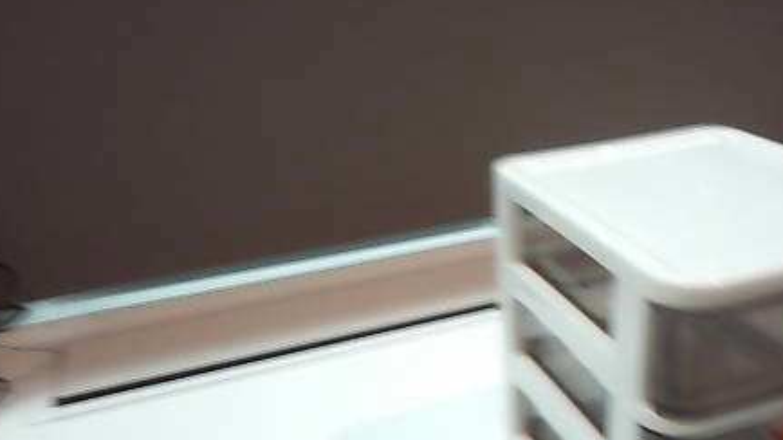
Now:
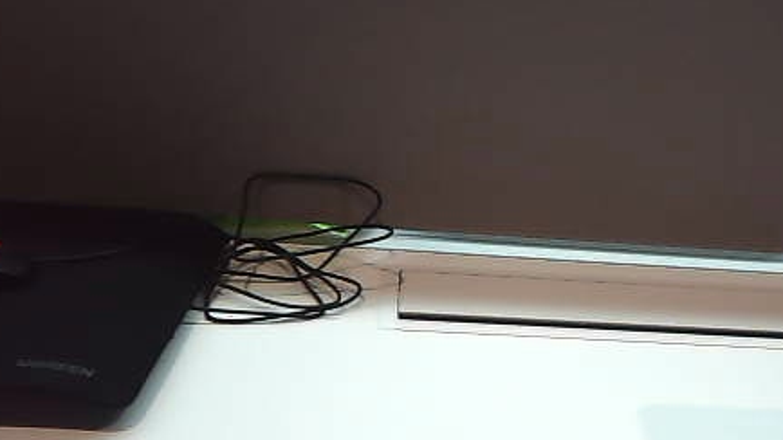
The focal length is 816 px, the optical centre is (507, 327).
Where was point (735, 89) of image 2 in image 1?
[370, 70]
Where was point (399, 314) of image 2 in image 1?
[57, 400]
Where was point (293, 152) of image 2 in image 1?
out of view
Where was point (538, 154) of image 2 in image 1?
[181, 181]
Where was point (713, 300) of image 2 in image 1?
[412, 287]
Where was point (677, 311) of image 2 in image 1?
[374, 309]
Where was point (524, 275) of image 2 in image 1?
[206, 312]
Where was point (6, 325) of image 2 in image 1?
out of view
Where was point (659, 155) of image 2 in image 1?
[315, 154]
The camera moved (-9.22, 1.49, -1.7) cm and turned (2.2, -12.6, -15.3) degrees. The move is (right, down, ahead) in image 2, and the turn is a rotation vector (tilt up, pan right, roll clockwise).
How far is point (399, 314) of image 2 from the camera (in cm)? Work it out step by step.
Same point in image 1: (57, 400)
Lens distortion: small
Corrected for the turn = (57, 400) rotated by (-2.2, 12.6, 15.3) degrees = (260, 335)
Disparity in x = 260 - 399 = -139 px
Pixels from centre = 260 - 507 = -247 px
Depth = (focal length * move right - pixels from centre * move ahead) / disparity = (816 * (-9.22) - (-247) * (-1.7)) / (-139) = (-7523.52 - 419.9) / (-139) = -7943.42 / (-139) = 57.1 cm
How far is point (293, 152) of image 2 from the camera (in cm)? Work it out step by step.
Same point in image 1: out of view, so can't triangulate
Depth ≈ 62.6 cm
